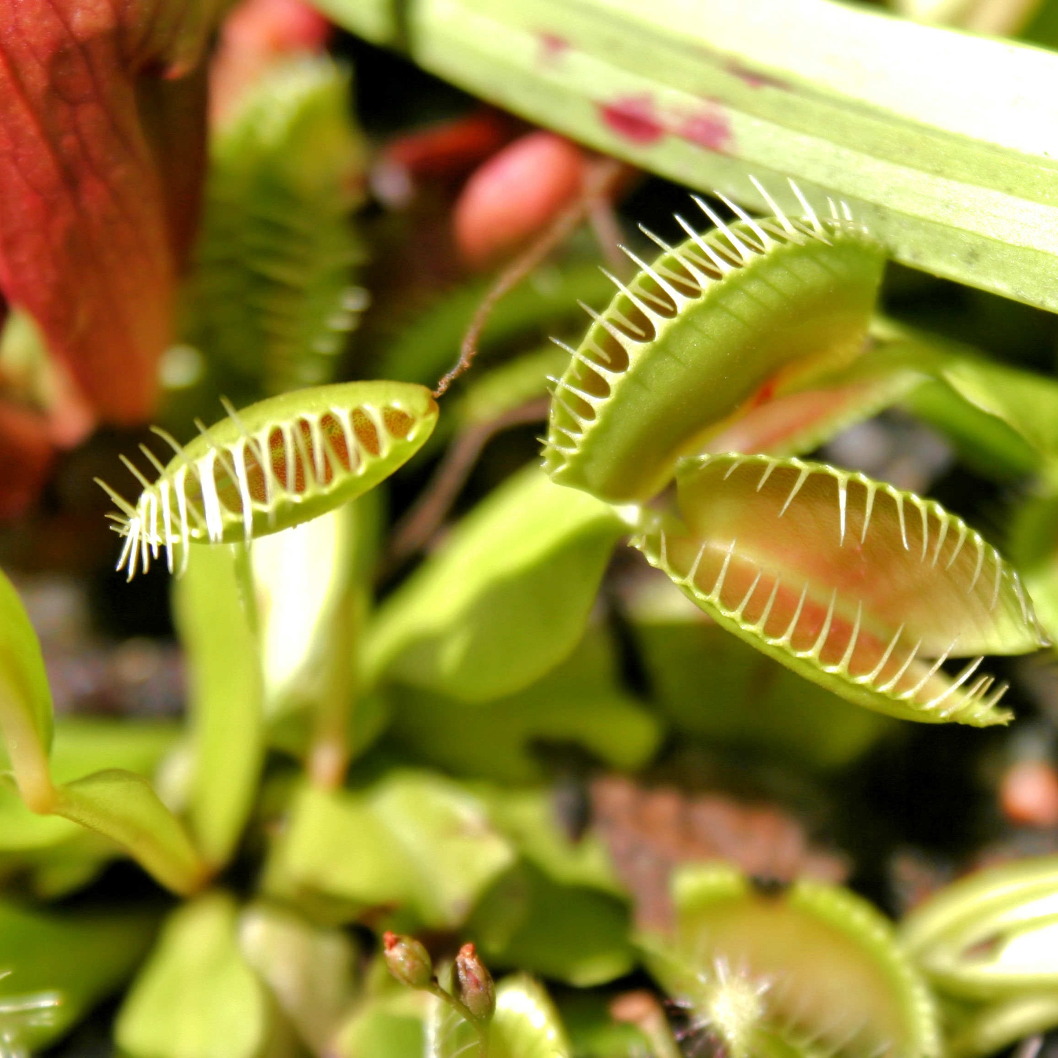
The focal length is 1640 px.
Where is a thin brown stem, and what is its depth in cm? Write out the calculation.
Pixel: (533, 257)
Opposite edges: (434, 395), (614, 158)
Size in the image = sqrt((614 - 434)^2 + (395 - 158)^2) = 298 px
Actual size: about 2.1 cm
Depth = focal length * actual size / size in the image = 1640 * 2.1 / 298 = 11.6 cm
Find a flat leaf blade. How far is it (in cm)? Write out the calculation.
Pixel: (221, 696)
Opposite edges: (215, 547), (224, 861)
Size in the image = sqrt((224 - 215)^2 + (861 - 547)^2) = 314 px
Actual size: about 2.2 cm
Depth = focal length * actual size / size in the image = 1640 * 2.2 / 314 = 11.5 cm
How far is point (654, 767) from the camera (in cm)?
12.7
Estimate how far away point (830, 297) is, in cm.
10.0
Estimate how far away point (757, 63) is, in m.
0.11
